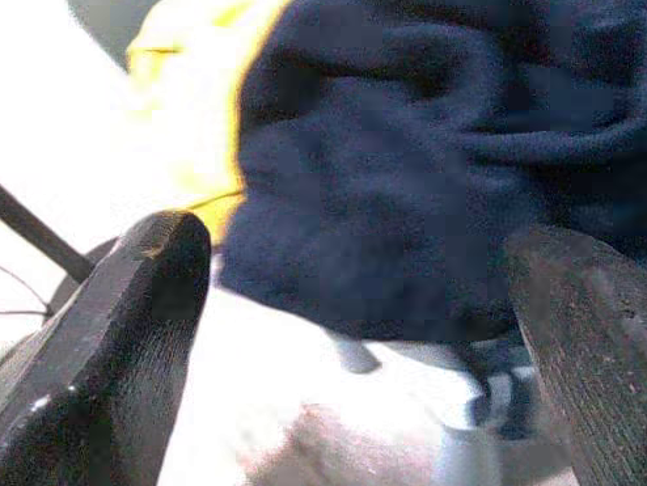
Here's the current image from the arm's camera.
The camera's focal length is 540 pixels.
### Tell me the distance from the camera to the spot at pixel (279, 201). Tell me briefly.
I'd say 6 inches.

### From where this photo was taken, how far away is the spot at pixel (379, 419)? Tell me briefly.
The camera is 28 inches from the spot at pixel (379, 419).

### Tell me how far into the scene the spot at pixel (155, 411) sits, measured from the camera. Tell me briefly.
It's 3 inches away.

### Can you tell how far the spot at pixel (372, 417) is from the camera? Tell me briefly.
The depth is 28 inches.

